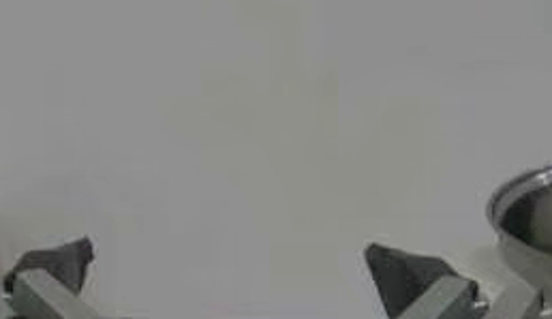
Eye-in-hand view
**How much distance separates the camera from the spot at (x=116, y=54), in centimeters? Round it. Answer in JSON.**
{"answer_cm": 73}

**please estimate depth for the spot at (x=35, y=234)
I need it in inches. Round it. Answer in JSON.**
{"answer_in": 30}

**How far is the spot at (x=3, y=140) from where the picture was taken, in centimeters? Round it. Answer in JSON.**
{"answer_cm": 75}

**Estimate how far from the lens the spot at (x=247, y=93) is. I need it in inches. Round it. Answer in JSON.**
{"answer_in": 29}

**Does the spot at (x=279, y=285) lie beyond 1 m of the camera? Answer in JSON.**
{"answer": false}

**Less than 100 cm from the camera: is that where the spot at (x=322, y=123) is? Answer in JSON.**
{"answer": true}

